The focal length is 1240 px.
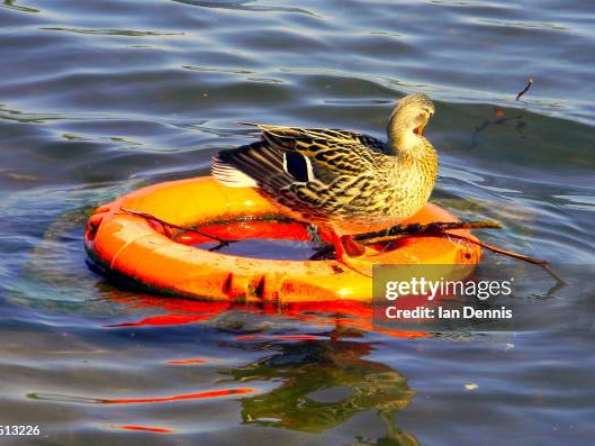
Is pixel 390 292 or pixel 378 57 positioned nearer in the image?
pixel 390 292

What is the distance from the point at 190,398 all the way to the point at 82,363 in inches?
26.3

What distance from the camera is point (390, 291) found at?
22.3 ft

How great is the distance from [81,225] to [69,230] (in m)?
0.14

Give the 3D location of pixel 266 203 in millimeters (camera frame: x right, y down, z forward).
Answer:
(-205, -125, 8112)

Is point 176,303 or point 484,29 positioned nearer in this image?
point 176,303

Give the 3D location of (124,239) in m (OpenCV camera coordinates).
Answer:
(-0.98, 0.10, 7.02)

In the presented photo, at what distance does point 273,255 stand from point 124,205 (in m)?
0.96

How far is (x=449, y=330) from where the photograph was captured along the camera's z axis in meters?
6.78

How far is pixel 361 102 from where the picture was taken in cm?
1076

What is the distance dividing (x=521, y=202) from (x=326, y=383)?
10.5ft

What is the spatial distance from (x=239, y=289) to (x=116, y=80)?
4.90 metres

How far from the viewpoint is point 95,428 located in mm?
5541

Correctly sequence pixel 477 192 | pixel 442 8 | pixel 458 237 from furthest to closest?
pixel 442 8 → pixel 477 192 → pixel 458 237

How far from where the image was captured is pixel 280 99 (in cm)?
1074

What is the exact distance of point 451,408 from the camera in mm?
5848

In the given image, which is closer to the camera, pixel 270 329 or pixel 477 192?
pixel 270 329

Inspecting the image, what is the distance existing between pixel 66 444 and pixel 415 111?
288cm

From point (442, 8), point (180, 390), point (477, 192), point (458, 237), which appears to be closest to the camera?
point (180, 390)

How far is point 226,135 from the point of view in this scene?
32.8 ft

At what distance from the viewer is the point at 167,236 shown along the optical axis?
7.57 m

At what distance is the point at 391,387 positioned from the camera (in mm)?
6054

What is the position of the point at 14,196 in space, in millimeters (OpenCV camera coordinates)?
(-1962, -187, 8630)
